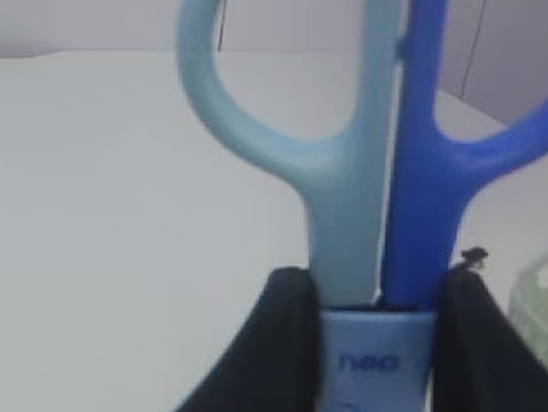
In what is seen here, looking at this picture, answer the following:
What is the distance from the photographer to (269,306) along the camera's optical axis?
10.8 centimetres

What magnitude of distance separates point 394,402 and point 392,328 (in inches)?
0.50

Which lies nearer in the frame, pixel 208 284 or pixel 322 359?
pixel 322 359

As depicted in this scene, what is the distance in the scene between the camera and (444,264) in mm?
114

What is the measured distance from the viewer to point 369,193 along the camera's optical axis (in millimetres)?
107

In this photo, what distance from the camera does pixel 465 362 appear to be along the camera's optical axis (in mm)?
92

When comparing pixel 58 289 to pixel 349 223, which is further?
pixel 58 289

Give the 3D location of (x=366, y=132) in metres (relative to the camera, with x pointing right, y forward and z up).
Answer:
(0.012, 0.104, 0.009)

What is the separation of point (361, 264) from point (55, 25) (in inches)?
30.63

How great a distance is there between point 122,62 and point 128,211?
312mm

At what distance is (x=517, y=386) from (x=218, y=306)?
0.409m

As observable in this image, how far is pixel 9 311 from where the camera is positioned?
0.460 metres

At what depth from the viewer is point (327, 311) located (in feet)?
0.370

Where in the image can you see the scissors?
[392, 102]

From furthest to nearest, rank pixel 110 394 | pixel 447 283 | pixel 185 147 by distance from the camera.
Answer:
pixel 185 147 → pixel 110 394 → pixel 447 283

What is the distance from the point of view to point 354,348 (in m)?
0.114

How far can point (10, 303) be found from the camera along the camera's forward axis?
46.6cm

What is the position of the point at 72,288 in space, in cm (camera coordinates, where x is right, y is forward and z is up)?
(-11.3, 48.6, -4.5)
